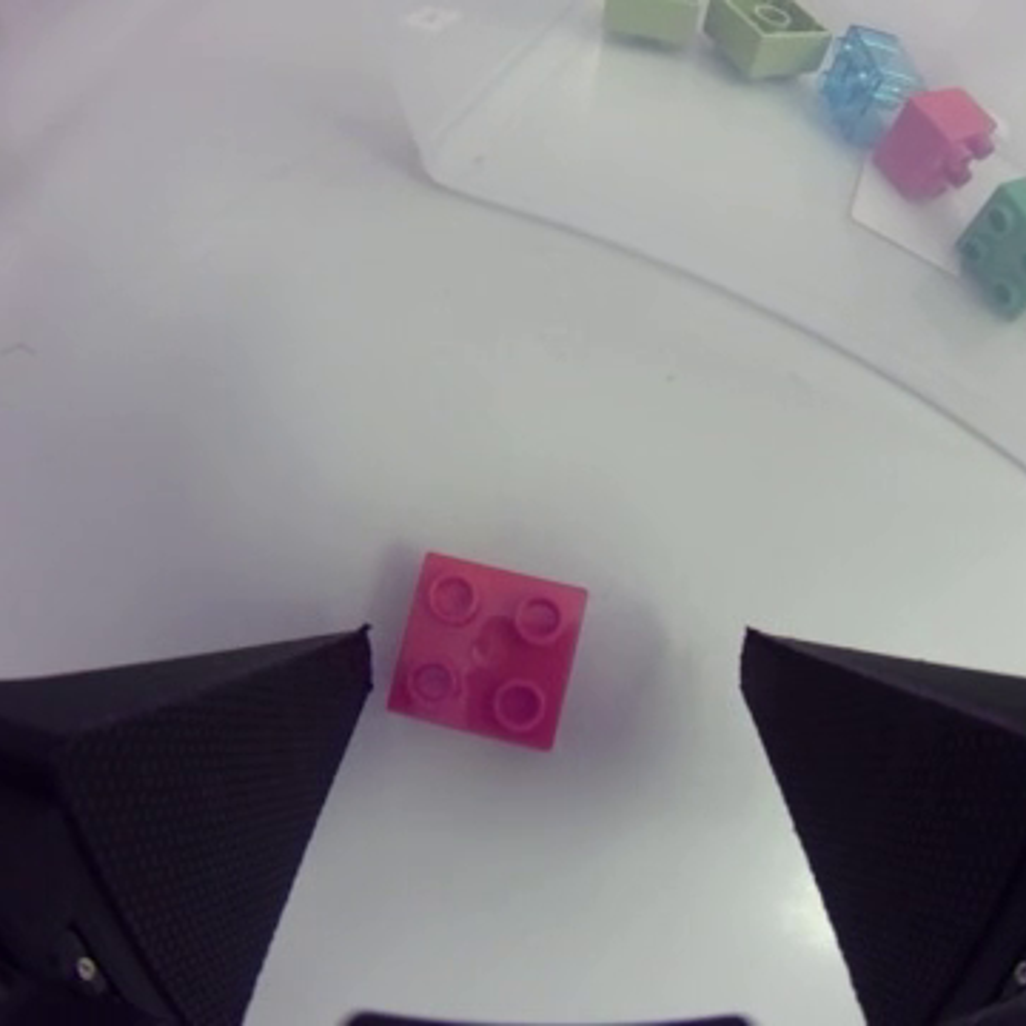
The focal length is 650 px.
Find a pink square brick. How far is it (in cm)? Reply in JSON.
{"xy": [491, 654], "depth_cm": 11.5}
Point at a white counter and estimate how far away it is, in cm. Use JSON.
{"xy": [106, 428], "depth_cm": 14.4}
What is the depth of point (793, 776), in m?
0.086
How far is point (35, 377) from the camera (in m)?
0.148
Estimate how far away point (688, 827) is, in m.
0.123
